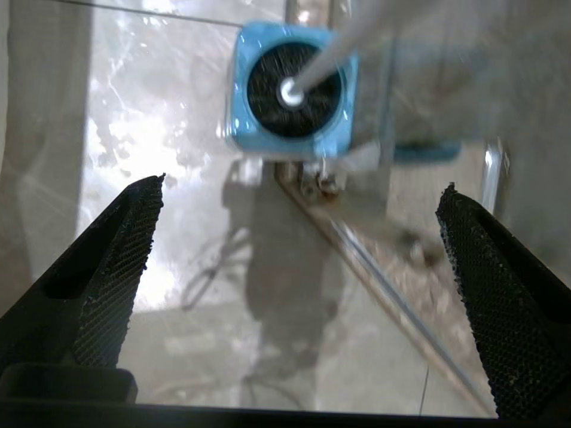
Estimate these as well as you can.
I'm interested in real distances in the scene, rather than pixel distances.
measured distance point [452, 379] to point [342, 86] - 456 millimetres
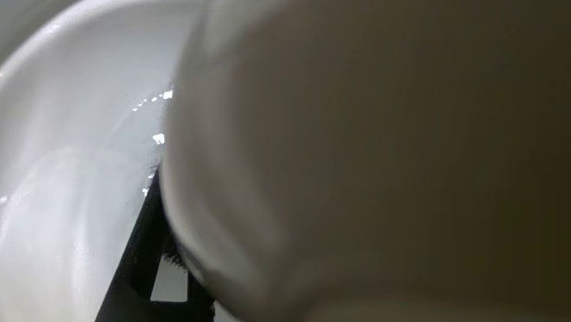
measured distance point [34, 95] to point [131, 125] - 75 millimetres
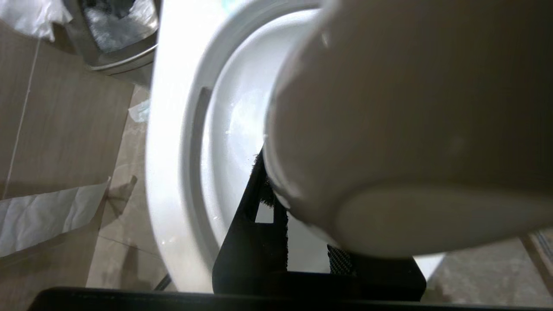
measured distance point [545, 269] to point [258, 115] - 762 millimetres
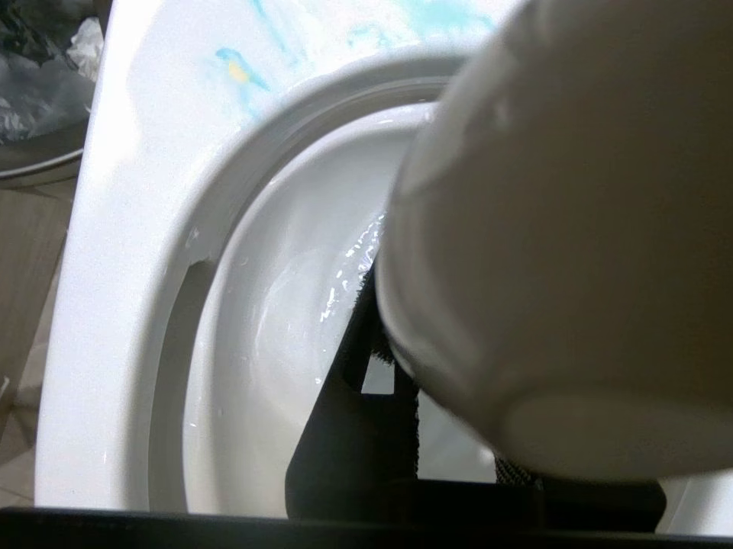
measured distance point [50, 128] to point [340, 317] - 289 millimetres
